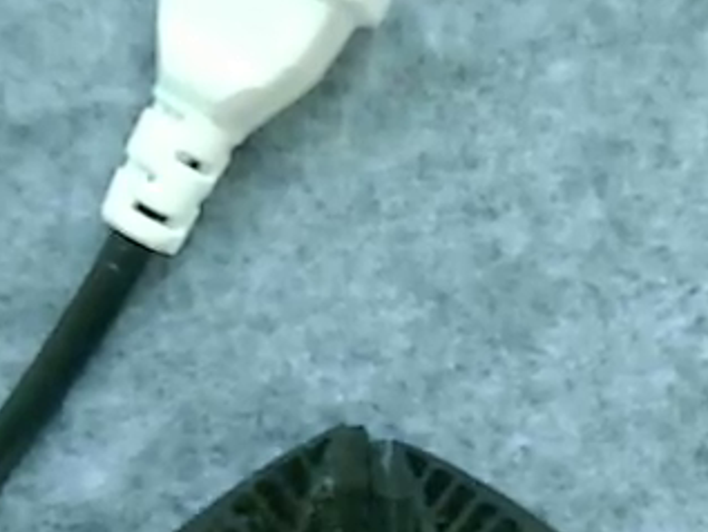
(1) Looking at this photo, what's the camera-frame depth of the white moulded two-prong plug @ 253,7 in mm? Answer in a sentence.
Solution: Along the camera's viewing axis, the white moulded two-prong plug @ 253,7 is 111 mm out.
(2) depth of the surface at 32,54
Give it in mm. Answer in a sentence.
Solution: In this image, the depth of the surface at 32,54 is roughly 124 mm.
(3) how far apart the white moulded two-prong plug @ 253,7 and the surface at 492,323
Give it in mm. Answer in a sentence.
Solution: From the white moulded two-prong plug @ 253,7 to the surface at 492,323 it is 45 mm.
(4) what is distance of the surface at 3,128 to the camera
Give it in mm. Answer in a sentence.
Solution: From the lens, the surface at 3,128 is about 124 mm away.
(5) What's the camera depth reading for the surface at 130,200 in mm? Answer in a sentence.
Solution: The camera is separated from the surface at 130,200 by 117 mm.
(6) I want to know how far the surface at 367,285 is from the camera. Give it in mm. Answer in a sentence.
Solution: Relative to the camera, the surface at 367,285 sits at a depth of 121 mm.
